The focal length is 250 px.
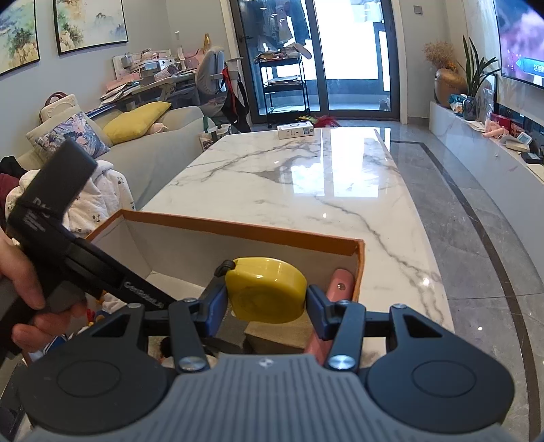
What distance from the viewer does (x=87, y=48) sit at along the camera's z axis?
1.285 meters

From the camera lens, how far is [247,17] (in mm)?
2118

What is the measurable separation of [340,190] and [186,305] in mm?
441

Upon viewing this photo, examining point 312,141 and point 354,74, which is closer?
point 312,141

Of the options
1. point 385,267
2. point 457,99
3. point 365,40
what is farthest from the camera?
point 365,40

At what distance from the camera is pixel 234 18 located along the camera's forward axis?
2.072m

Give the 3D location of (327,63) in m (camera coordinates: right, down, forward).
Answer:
(0.647, -1.784, 2.278)

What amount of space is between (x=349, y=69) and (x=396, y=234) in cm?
266.7

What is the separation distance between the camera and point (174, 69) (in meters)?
1.797

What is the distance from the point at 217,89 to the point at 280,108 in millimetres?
955

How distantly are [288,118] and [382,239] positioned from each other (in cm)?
244.3

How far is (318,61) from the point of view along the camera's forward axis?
2.239 m

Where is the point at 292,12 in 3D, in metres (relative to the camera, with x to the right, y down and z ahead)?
(0.272, -2.433, 2.073)

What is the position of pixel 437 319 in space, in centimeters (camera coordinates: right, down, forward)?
(19.0, 10.1, 22.8)

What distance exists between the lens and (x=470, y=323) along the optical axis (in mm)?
562

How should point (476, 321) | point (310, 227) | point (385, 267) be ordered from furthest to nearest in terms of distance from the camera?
point (476, 321), point (310, 227), point (385, 267)

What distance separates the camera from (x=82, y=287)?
0.142 m

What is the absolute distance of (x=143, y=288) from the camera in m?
0.144

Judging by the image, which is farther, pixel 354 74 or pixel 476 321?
pixel 354 74

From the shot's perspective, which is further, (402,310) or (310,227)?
(310,227)

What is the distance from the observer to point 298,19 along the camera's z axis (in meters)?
2.104

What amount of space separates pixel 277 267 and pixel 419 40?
9.196ft

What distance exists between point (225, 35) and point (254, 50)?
395 mm
